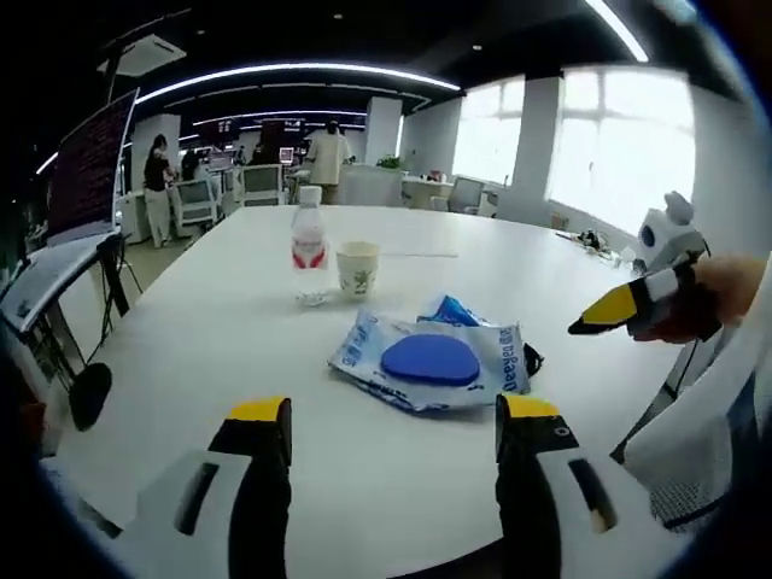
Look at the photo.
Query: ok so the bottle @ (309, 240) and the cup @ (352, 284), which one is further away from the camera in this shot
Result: The cup.
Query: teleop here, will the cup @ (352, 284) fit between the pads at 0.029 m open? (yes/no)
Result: No.
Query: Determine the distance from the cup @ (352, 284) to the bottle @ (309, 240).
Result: ~99 mm.
